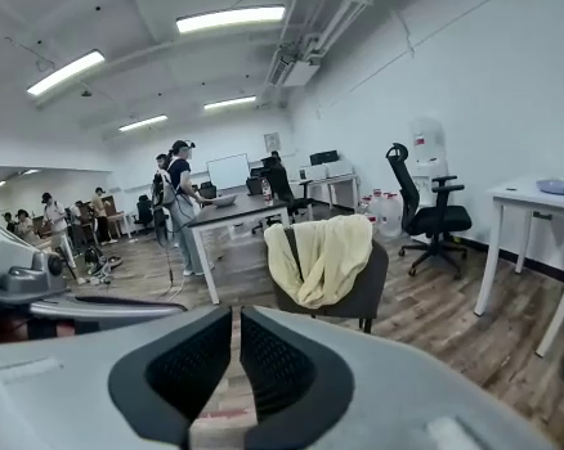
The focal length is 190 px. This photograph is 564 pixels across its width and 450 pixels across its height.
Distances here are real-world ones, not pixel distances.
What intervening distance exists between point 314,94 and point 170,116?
3.738m

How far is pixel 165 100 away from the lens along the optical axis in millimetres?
3566

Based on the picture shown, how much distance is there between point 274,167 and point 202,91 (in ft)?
10.550

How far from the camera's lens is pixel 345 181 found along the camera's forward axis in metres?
3.622

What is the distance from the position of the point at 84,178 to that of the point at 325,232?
256.52 inches

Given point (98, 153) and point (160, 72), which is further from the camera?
point (98, 153)

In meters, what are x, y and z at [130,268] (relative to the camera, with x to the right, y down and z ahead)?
(-2.243, 0.703, 2.361)

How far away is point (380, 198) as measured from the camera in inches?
96.37

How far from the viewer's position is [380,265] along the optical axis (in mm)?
605

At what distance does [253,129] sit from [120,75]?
11.395 ft

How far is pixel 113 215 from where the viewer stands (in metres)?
4.133

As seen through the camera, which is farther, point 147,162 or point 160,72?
point 147,162

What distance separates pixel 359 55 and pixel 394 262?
2.775m

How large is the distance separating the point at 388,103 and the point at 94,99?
5175 mm

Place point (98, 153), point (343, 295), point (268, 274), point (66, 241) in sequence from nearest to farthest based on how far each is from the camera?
point (343, 295)
point (268, 274)
point (66, 241)
point (98, 153)

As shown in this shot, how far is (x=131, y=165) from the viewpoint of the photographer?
13.717 feet

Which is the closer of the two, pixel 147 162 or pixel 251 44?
pixel 251 44

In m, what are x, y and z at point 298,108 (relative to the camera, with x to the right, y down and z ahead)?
(0.516, -2.998, 4.629)

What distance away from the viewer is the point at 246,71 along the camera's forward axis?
343.6 centimetres

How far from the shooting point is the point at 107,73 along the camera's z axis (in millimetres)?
1821

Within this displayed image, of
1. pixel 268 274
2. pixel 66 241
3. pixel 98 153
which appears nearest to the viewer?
pixel 268 274

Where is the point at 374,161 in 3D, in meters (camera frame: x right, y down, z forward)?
(1.407, -0.926, 2.809)

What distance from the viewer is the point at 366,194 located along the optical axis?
10.460 feet
